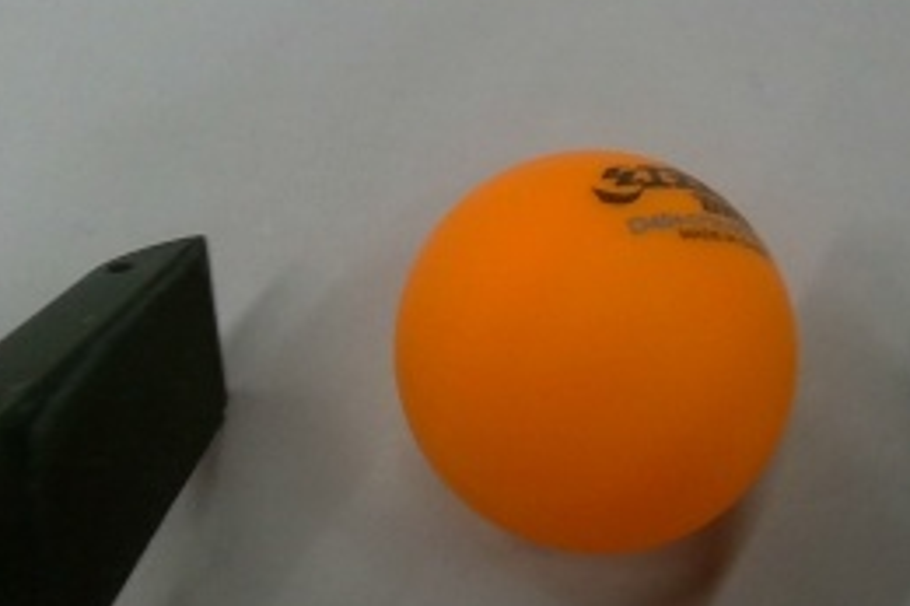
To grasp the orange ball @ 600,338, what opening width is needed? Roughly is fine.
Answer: approximately 37 millimeters
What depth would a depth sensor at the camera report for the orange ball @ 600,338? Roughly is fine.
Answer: approximately 62 millimeters
